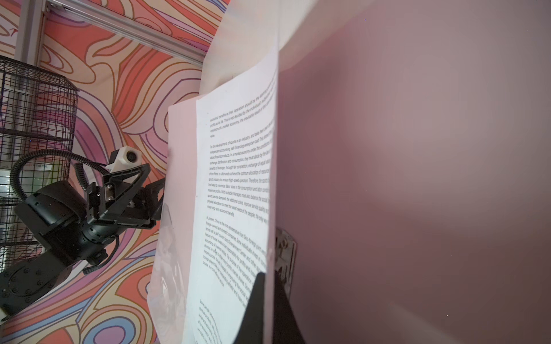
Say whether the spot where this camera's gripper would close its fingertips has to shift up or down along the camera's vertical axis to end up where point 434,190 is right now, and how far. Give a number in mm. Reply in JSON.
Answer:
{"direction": "up", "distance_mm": 45}

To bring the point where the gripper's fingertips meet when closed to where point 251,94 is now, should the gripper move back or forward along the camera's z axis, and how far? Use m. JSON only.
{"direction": "forward", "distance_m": 0.036}

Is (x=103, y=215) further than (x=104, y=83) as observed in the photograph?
No

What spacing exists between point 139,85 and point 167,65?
0.330 ft

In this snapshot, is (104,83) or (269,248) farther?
(104,83)

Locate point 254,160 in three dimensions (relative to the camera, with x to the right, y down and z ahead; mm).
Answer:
(-7, -6, 123)

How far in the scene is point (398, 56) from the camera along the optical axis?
0.066 metres

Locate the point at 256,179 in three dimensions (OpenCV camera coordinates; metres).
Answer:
(-0.005, 0.005, 0.119)

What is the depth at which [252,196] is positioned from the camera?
0.394ft

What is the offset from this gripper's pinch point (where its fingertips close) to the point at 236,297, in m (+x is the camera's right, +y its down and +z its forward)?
(-0.017, 0.022, 0.025)

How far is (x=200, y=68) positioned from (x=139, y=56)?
0.540ft

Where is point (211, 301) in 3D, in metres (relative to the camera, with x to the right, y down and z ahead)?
(-0.041, 0.095, 0.150)

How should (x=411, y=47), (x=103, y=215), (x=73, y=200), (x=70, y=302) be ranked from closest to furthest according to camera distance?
(x=411, y=47)
(x=103, y=215)
(x=73, y=200)
(x=70, y=302)

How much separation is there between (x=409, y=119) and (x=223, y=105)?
0.134m

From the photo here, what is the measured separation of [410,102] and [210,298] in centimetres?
17.2

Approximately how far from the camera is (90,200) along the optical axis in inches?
11.29

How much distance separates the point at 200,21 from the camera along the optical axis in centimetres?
47.8

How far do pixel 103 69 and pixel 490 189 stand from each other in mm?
721

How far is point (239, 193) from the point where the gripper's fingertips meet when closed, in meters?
0.055

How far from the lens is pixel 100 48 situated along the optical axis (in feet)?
1.671

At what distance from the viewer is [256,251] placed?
0.107 m

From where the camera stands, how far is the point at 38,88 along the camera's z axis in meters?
0.442

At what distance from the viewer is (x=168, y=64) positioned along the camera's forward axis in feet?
1.914

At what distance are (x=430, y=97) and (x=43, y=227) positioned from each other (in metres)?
0.460

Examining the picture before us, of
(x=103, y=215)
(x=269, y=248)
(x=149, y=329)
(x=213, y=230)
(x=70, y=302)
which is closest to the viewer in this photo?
(x=269, y=248)

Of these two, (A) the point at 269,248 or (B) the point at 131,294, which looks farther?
(B) the point at 131,294

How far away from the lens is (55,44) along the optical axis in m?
0.471
